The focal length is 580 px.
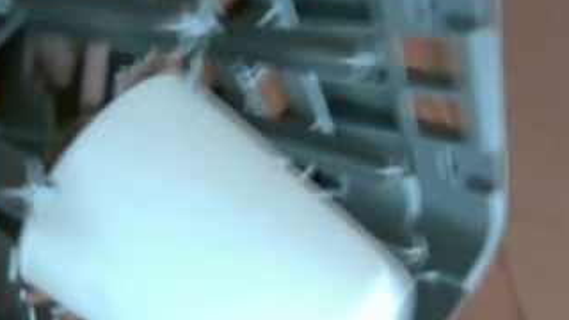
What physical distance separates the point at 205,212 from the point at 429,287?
0.613 feet

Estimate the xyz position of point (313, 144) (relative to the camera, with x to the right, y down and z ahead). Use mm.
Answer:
(12, -6, 259)

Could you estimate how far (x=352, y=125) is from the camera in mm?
320

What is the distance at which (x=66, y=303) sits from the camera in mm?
149

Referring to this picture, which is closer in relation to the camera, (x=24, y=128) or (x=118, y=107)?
(x=118, y=107)

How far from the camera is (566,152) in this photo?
1.522 feet

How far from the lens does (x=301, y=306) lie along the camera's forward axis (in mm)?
147

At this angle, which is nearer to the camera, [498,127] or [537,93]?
[498,127]

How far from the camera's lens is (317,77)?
1.012 ft

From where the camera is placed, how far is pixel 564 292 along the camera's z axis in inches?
27.49

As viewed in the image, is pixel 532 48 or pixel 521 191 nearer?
pixel 532 48

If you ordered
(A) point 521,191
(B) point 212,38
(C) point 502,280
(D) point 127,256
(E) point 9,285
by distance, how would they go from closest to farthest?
(D) point 127,256
(E) point 9,285
(B) point 212,38
(A) point 521,191
(C) point 502,280

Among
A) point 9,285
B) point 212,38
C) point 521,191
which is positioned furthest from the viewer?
point 521,191

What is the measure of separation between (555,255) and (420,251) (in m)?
0.391

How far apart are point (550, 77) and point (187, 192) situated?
324 mm

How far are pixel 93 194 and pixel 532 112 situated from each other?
378mm

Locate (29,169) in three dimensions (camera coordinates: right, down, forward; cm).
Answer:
(-5.5, 0.2, 11.9)

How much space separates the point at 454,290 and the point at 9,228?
215mm

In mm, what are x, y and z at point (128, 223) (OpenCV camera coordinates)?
(-39, 16, 139)

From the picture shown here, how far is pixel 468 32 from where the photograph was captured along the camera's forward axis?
24.0 centimetres

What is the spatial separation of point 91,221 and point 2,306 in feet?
0.307

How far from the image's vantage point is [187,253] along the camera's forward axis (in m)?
0.141

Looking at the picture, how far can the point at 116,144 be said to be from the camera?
14.1 cm
